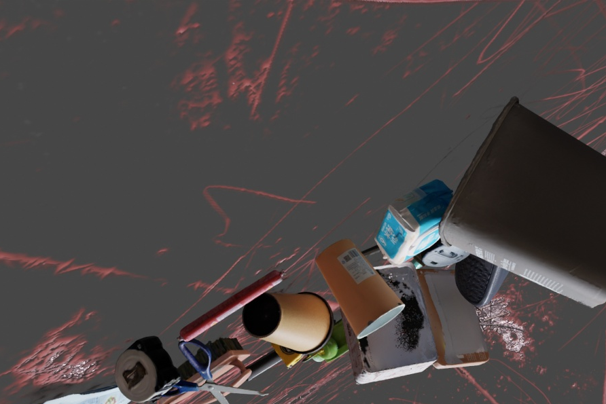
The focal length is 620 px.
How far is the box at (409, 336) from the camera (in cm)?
105.6
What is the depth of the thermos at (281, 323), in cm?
87.9
